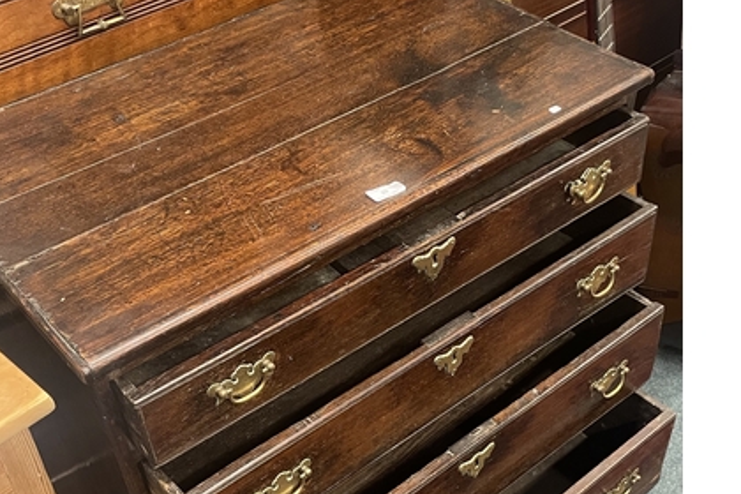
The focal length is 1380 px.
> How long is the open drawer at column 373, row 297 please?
Best guess, 0.78 m.
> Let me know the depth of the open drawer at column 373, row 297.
I'd estimate 1.81 m.
